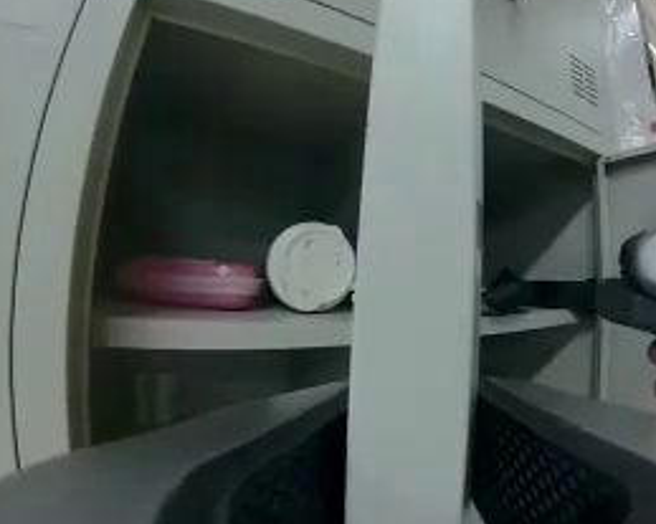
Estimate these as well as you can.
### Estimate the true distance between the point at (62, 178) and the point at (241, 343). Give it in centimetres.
15.6 cm

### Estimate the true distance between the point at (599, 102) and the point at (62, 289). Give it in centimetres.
60.7 cm

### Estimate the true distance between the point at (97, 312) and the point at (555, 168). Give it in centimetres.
59.0 cm

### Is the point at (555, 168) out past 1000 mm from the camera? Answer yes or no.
no

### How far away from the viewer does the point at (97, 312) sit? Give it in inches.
10.0 in

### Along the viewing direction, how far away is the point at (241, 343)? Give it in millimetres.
281 mm

